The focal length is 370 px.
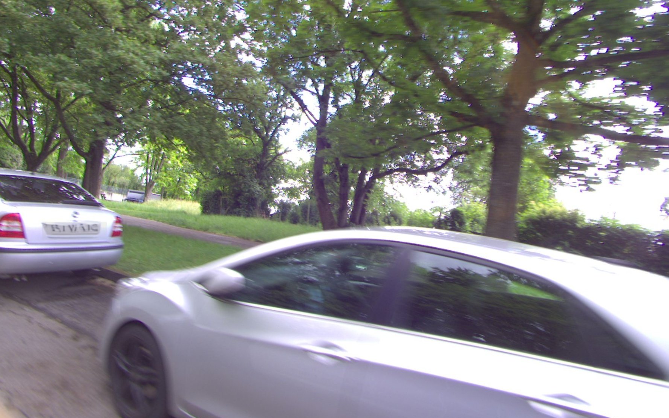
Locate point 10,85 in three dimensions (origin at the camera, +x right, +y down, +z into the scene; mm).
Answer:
(-12490, -4580, 14421)

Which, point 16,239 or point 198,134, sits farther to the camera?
point 198,134

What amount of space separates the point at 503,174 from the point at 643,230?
9971 millimetres

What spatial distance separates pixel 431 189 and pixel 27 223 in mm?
12016

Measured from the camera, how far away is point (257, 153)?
2913 centimetres

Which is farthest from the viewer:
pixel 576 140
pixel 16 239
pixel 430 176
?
pixel 430 176

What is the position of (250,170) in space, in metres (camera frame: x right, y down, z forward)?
(-6.11, -2.64, 26.96)

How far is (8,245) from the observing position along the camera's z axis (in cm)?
414

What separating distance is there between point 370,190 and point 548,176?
1190 cm

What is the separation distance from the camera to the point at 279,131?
26.6m

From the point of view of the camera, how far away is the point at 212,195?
28413mm

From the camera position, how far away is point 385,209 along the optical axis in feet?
78.9

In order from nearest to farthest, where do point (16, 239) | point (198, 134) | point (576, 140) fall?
point (16, 239) < point (576, 140) < point (198, 134)

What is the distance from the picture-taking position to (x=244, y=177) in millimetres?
26456

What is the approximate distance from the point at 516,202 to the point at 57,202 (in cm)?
654

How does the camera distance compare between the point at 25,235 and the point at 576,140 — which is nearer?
the point at 25,235

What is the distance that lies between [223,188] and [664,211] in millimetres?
29373

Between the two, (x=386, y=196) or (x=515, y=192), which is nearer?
(x=515, y=192)

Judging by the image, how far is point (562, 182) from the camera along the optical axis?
6215 mm

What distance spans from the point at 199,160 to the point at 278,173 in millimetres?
15034

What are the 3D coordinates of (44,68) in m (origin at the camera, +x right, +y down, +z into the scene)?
(-5.60, -2.60, 7.21)

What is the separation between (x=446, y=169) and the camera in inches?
558

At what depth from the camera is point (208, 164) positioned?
41.1ft
